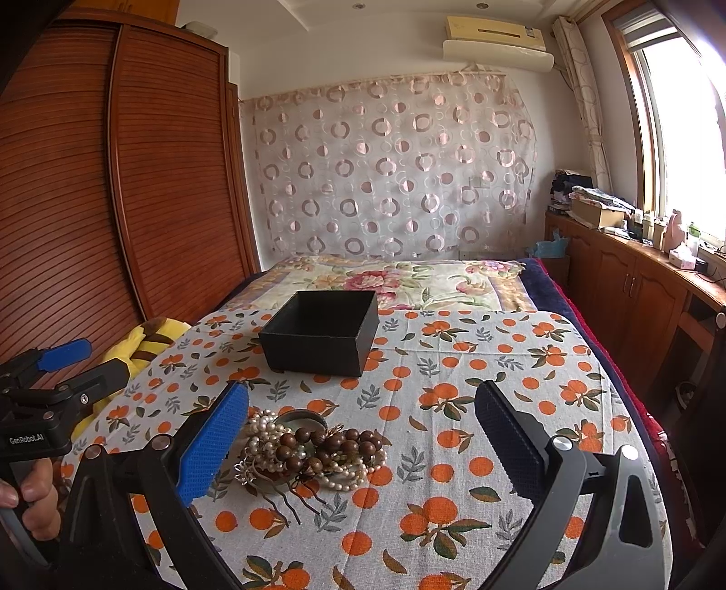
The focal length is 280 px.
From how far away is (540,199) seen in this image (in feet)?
5.810

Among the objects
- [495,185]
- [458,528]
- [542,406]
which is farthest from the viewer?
[495,185]

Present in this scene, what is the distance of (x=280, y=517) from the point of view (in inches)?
6.63

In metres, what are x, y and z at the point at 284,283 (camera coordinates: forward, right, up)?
(1.287, -0.364, 0.106)

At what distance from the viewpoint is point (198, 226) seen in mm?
1057

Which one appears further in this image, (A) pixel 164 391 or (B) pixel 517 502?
(A) pixel 164 391

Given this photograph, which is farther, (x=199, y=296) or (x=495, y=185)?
(x=495, y=185)

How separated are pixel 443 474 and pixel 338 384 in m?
0.160

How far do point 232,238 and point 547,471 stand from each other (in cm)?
150.2

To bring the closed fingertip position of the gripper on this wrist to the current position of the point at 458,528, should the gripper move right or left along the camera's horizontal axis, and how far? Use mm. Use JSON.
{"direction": "right", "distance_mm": 69}

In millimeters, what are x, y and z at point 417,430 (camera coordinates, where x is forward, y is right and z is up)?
(243, 53, -117)

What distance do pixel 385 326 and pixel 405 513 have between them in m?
0.283

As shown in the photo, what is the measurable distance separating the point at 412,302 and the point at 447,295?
5.96 inches

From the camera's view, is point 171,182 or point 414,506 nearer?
point 414,506

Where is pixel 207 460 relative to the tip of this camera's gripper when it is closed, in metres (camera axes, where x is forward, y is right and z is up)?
(-0.059, -0.051, -0.014)

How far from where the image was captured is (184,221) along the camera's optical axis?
37.82 inches

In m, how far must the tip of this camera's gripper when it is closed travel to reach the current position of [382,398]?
0.171

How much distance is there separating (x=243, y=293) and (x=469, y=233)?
170.2cm

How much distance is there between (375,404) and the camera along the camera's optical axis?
0.918 feet

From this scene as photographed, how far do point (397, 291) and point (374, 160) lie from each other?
1288 millimetres

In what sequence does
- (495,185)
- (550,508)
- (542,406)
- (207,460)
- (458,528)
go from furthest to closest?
(495,185) > (542,406) > (458,528) > (207,460) > (550,508)

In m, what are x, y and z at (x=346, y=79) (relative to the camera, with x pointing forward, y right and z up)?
(1.664, -0.117, 1.784)

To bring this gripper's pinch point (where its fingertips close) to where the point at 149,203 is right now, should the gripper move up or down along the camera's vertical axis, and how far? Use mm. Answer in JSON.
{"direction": "up", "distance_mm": 414}

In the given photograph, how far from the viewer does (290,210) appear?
2.218 metres

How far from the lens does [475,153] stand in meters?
1.738

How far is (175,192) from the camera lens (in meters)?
0.884

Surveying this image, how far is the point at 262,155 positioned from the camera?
202.7 centimetres
